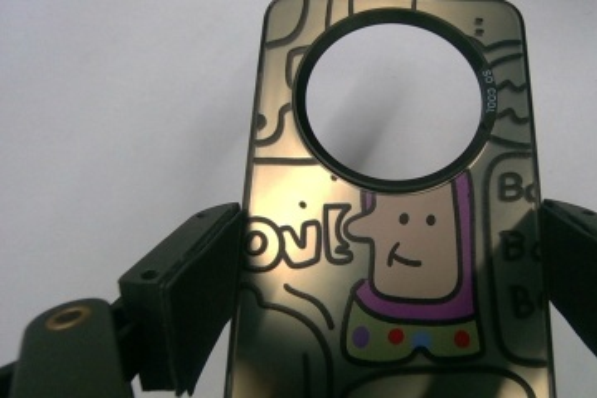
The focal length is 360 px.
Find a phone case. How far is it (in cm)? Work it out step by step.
Pixel: (392, 302)
Edge pixels: (244, 198), (538, 198)
Size in the image = 538 - 244 = 294 px
Actual size ≈ 7.1 cm
Depth = focal length * actual size / size in the image = 360 * 7.1 / 294 = 8.7 cm
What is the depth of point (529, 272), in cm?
8.2
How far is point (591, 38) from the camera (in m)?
0.193
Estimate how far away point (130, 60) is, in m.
0.186
